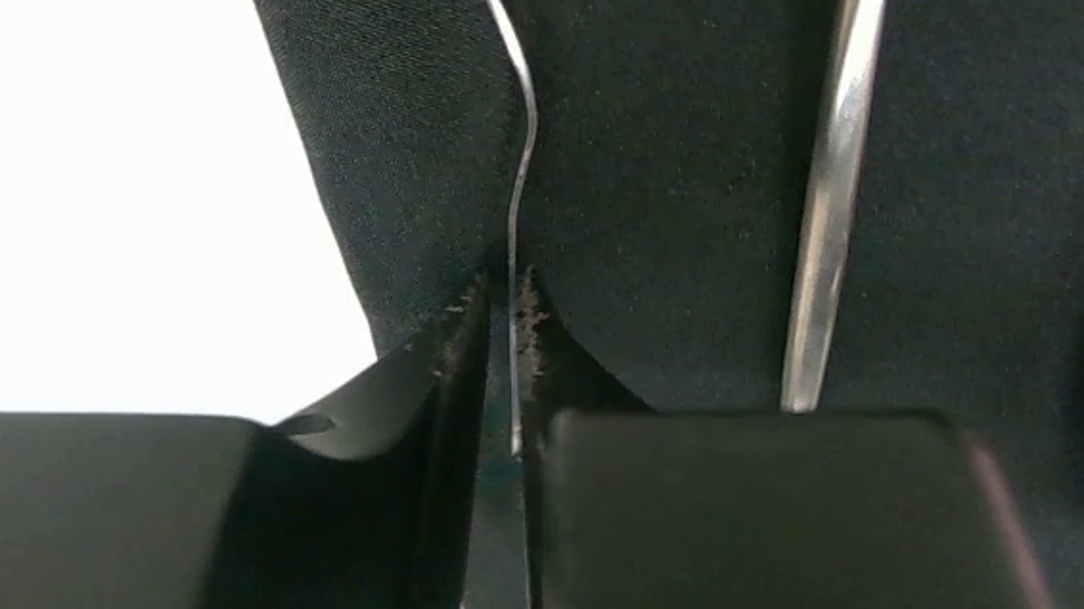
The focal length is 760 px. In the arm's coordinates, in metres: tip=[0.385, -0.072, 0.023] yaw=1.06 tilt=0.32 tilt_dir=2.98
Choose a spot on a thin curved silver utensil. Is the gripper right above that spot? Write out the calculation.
Thin curved silver utensil: pixel (531, 123)
Where the gripper would land: (499, 278)
Gap right in the picture ≈ 0.006 m
Gap up in the picture ≈ 0.037 m
Picture right, in the arm's axes = (cos(yaw), sin(yaw)) = (cos(1.06), sin(1.06)) = (0.489, 0.872)
Picture up, in the arm's axes = (-sin(yaw), cos(yaw)) = (-0.872, 0.489)
Move = gap right × picture right + gap up × picture up = 0.006 × (0.489, 0.872) + 0.037 × (-0.872, 0.489) = (-0.029, 0.023) m
Target = tip + move = (0.385, -0.072) + (-0.029, 0.023) = (0.356, -0.049) m
Length of the move = √((-0.029)² + 0.023²) = 0.037 m
Lined up (within 0.02 m)? 0.037 ≥ 0.02, so no
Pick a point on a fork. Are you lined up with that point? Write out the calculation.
Fork: pixel (853, 92)
Where the gripper would land: (499, 278)
Gap right in the picture ≈ 0.056 m
Gap up in the picture ≈ 0.046 m
Picture right, in the arm's axes = (cos(yaw), sin(yaw)) = (cos(1.06), sin(1.06)) = (0.489, 0.872)
Picture up, in the arm's axes = (-sin(yaw), cos(yaw)) = (-0.872, 0.489)
Move = gap right × picture right + gap up × picture up = 0.056 × (0.489, 0.872) + 0.046 × (-0.872, 0.489) = (-0.013, 0.071) m
Target = tip + move = (0.385, -0.072) + (-0.013, 0.071) = (0.372, -0.001) m
Length of the move = √((-0.013)² + 0.071²) = 0.072 m
Lined up (within 0.02 m)? 0.072 ≥ 0.02, so no
